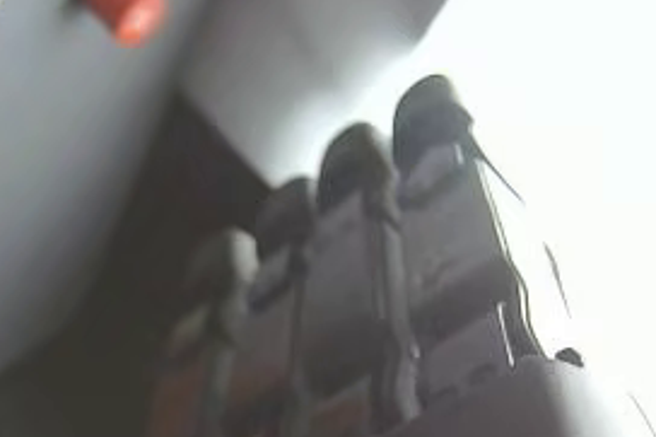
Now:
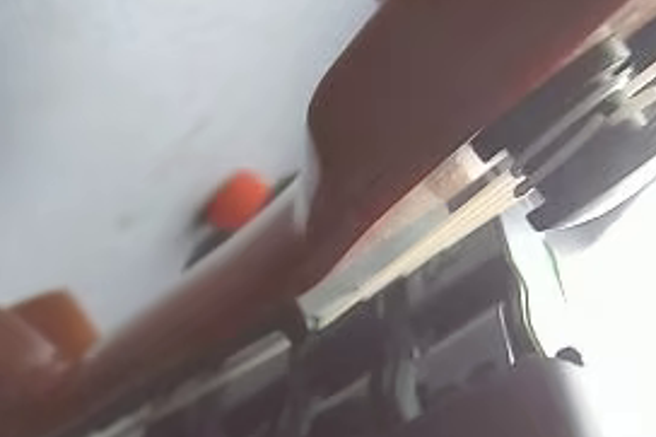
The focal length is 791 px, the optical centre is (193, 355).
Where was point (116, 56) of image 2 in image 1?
out of view
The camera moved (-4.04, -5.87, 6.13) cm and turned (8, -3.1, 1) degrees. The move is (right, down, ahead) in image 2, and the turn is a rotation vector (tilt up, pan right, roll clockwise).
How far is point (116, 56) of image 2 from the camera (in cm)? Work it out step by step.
In image 1: out of view, so can't triangulate
Estimated depth ≈ 22.4 cm
